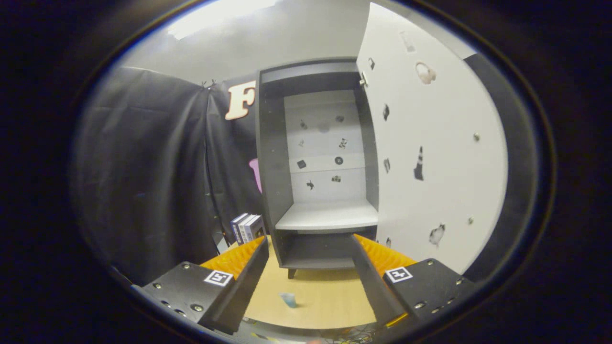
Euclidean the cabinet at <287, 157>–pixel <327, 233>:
0.450 m
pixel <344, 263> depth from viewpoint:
0.479 m
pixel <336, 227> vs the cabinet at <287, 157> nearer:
Pixel <336, 227>
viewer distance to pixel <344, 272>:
0.549 m
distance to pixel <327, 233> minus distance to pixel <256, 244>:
0.590 m
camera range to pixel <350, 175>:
0.683 m
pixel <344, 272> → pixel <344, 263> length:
0.136 m
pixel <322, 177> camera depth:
0.701 m
